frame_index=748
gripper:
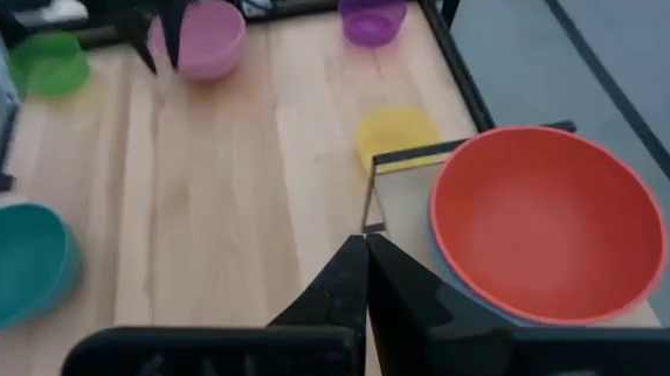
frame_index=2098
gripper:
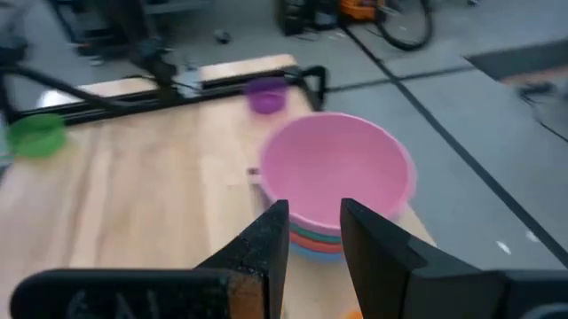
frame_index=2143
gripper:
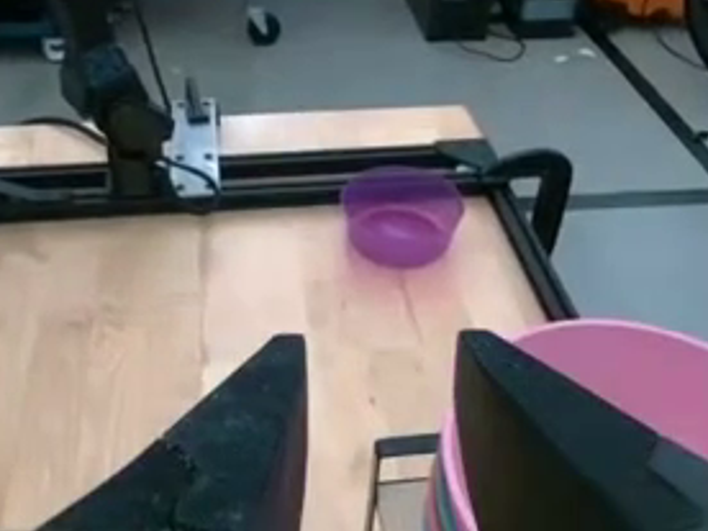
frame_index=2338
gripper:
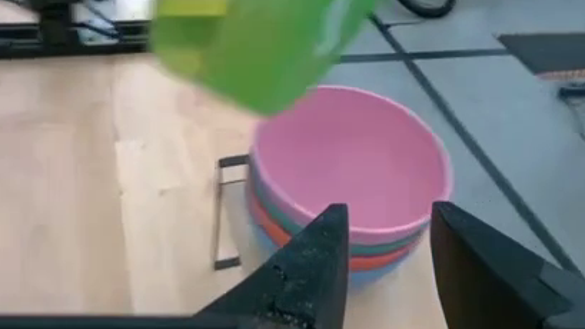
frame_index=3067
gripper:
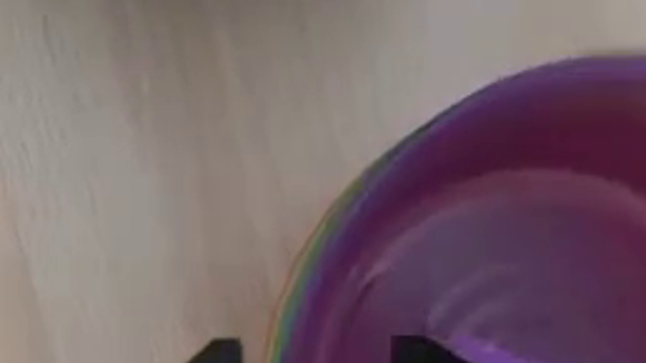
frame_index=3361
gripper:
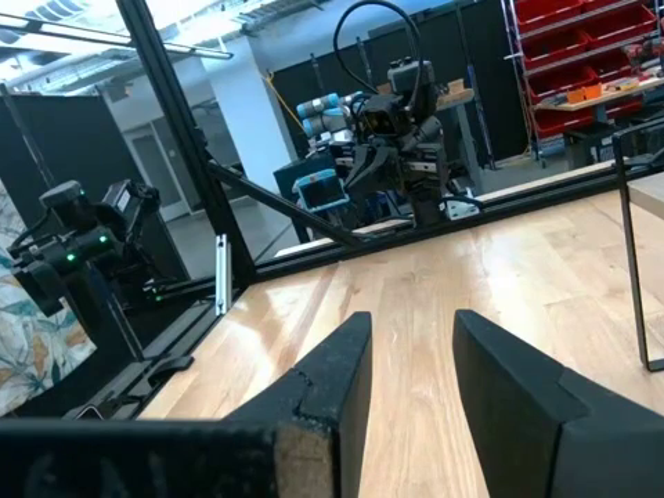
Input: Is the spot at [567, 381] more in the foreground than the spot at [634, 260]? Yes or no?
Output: Yes
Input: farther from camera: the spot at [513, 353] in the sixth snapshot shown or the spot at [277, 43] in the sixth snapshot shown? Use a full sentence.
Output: Measured from the camera, the farther of the spot at [513, 353] in the sixth snapshot shown and the spot at [277, 43] in the sixth snapshot shown is the spot at [277, 43] in the sixth snapshot shown.
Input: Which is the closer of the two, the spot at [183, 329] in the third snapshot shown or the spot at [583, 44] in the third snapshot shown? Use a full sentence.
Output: Comparing the spot at [183, 329] in the third snapshot shown with the spot at [583, 44] in the third snapshot shown, the nearer to the camera is the spot at [183, 329] in the third snapshot shown.
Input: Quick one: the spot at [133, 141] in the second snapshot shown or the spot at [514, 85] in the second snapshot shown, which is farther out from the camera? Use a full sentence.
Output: Of the spot at [514, 85] in the second snapshot shown and the spot at [133, 141] in the second snapshot shown, the more distant from the viewpoint is the spot at [514, 85] in the second snapshot shown.
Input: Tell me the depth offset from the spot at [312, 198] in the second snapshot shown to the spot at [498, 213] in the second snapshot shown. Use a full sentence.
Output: How much farther the spot at [498, 213] in the second snapshot shown is than the spot at [312, 198] in the second snapshot shown from the camera: 1184 millimetres.
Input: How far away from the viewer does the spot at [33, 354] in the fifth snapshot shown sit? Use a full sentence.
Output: The distance between the lens and the spot at [33, 354] in the fifth snapshot shown is 317 millimetres.
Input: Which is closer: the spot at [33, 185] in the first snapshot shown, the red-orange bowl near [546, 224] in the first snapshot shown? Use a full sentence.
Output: The nearer to the camera, of the spot at [33, 185] in the first snapshot shown and the red-orange bowl near [546, 224] in the first snapshot shown, is the red-orange bowl near [546, 224] in the first snapshot shown.
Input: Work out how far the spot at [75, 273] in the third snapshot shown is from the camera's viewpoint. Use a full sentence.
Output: In camera coordinates, the spot at [75, 273] in the third snapshot shown has a depth of 757 millimetres.
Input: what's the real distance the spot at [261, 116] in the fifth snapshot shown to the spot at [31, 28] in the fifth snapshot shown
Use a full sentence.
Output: The actual distance between the spot at [261, 116] in the fifth snapshot shown and the spot at [31, 28] in the fifth snapshot shown is close to 103 millimetres.
